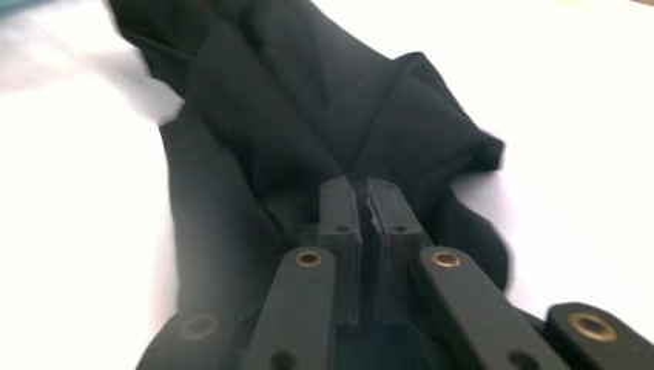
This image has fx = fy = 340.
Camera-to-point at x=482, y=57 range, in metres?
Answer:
0.243 m.
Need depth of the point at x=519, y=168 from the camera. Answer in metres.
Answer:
0.181 m.
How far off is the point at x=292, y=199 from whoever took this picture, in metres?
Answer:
0.133 m.
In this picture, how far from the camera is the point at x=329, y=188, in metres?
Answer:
0.102 m.
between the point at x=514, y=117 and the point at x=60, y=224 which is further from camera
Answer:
The point at x=514, y=117.
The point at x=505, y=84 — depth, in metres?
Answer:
0.225 m.
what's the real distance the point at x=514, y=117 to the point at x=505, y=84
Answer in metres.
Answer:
0.034 m.
